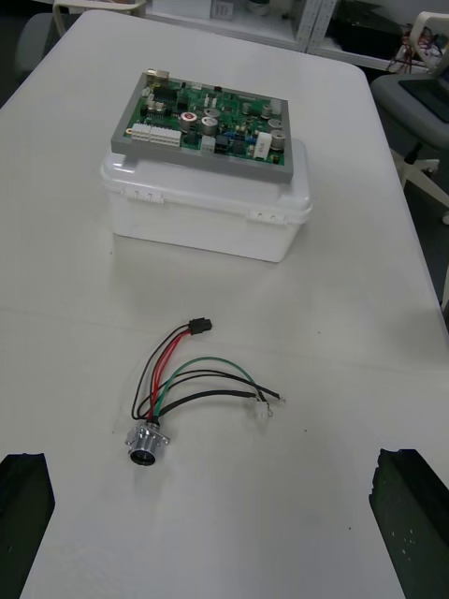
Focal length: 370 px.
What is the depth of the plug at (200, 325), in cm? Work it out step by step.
Physical size ≈ 2.8 cm
Edge pixels: (188, 328), (212, 323)
Size in the image = √((212 − 188)² + (328 − 323)²) = 25 px
Distance from the camera = focal length × physical size / size in the image = 370 × 2.8 / 25 = 41.4 cm
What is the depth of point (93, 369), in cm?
38.8
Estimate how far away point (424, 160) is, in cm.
186.1
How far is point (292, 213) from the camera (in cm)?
42.3
